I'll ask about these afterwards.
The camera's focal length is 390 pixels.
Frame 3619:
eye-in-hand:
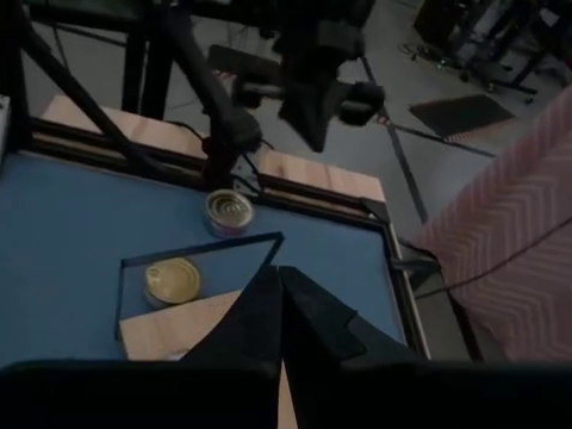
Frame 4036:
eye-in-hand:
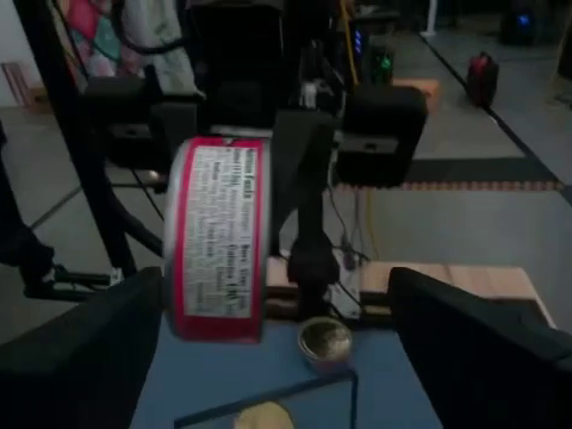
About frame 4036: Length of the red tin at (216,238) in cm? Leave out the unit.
6.4
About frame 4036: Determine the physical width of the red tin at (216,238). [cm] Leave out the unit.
3.0
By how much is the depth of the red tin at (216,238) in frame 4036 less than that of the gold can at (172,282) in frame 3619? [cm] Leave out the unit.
45.6
